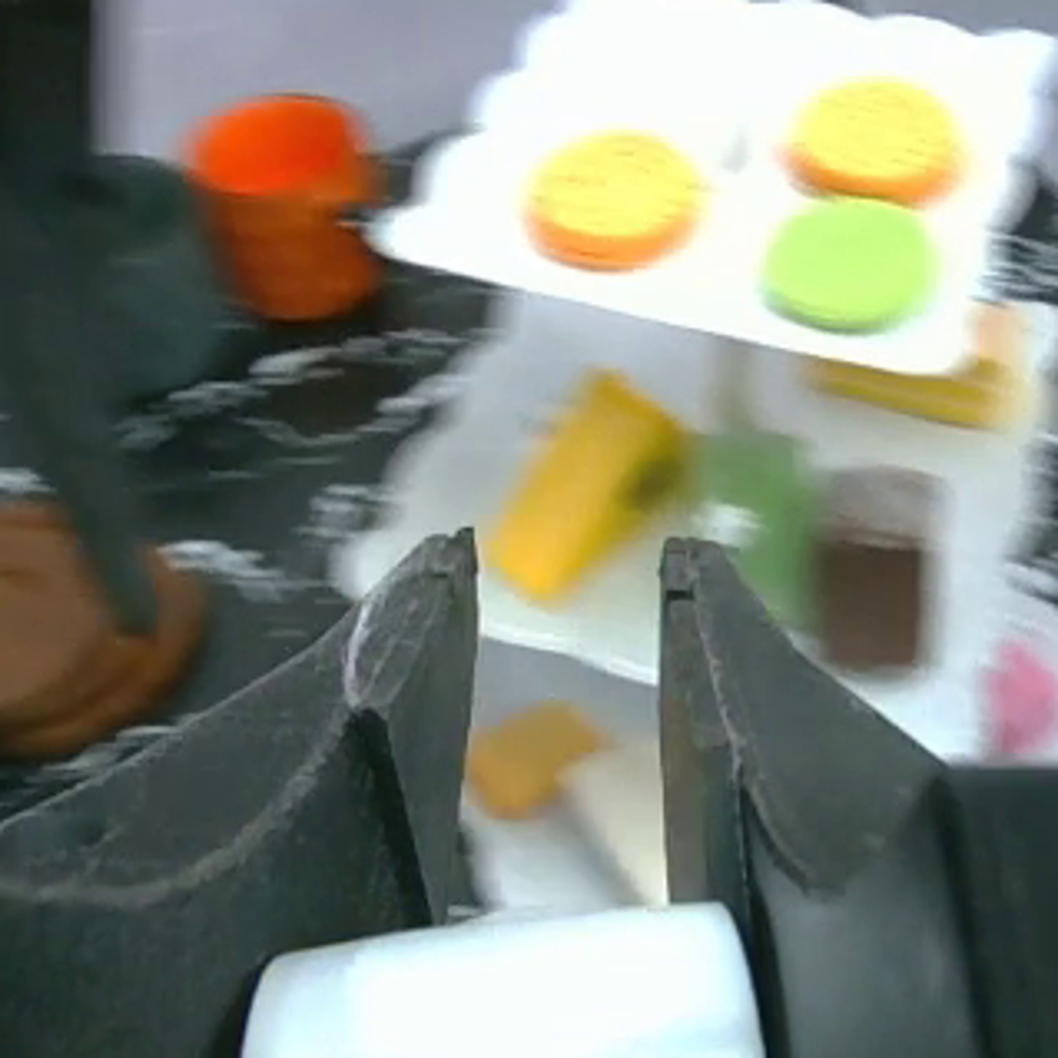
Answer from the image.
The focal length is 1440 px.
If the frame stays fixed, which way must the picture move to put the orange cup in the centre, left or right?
right
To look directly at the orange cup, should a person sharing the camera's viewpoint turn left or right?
left
